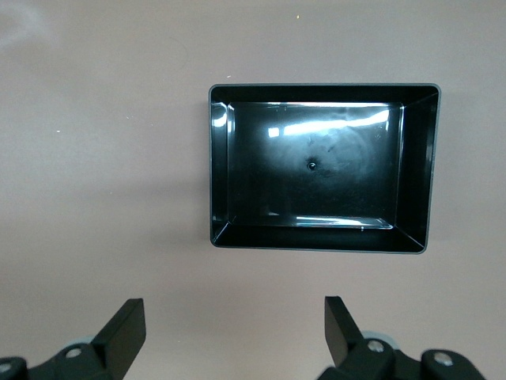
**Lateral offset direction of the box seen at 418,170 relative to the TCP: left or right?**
Right

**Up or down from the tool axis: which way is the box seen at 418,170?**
Up

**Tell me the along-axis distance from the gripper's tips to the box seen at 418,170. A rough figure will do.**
13 inches

